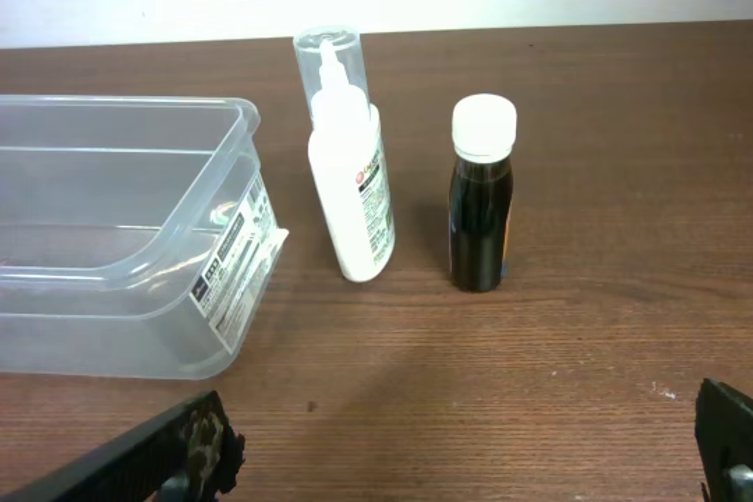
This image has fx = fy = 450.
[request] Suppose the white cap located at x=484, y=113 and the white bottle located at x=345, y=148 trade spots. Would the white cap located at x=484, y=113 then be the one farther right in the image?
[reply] No
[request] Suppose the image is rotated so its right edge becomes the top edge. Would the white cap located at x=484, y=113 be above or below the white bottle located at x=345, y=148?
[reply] Above
